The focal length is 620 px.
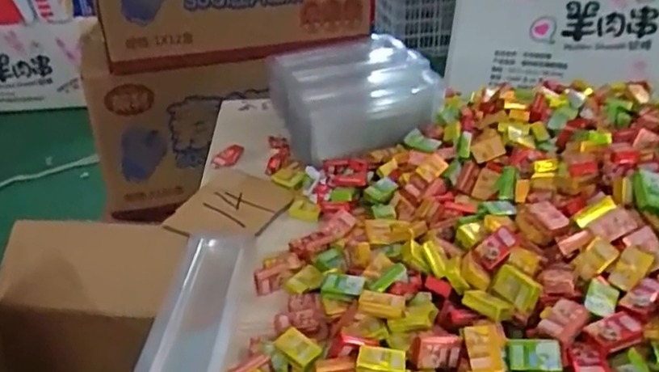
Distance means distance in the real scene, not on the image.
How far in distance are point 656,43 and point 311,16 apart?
51.3 centimetres

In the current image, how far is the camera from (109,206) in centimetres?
116.8

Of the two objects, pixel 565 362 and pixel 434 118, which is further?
pixel 434 118

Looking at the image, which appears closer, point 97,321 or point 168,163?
point 97,321

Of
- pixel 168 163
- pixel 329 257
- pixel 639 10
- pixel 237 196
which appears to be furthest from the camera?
pixel 168 163

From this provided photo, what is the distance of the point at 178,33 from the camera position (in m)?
1.004

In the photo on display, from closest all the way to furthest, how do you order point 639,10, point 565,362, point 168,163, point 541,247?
point 565,362 → point 541,247 → point 639,10 → point 168,163

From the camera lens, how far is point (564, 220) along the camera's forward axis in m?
0.386

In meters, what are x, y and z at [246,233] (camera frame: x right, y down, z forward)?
(-0.064, 0.037, 0.483)

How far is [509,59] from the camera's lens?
0.910m

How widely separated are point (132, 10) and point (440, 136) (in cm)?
62.2

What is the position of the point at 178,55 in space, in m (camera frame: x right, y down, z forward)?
(-0.232, -0.200, 0.954)

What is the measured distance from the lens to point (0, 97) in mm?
2150

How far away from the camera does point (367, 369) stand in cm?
33.1

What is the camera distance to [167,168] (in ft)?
3.629

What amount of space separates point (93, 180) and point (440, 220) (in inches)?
64.78

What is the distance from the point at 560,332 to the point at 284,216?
0.250 meters

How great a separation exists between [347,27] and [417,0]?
1.037m

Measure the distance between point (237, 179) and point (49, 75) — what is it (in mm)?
1826

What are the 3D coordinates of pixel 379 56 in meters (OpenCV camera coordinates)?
(0.052, -0.135, 0.647)

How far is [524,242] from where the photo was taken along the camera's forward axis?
38.5cm

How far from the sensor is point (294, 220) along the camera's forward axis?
0.510m
